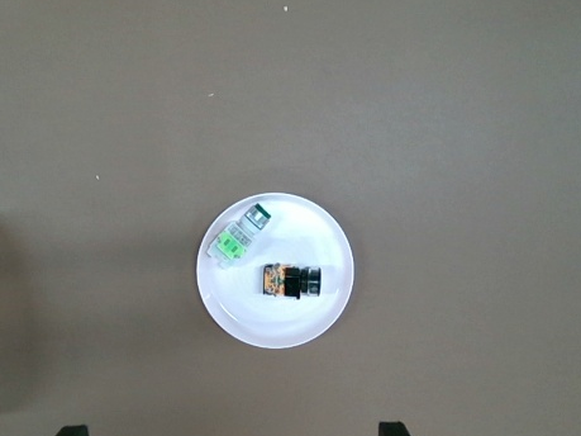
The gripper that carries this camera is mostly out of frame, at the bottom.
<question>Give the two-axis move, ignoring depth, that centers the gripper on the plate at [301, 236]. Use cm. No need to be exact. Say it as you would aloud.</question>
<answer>Six centimetres to the right, three centimetres up.</answer>
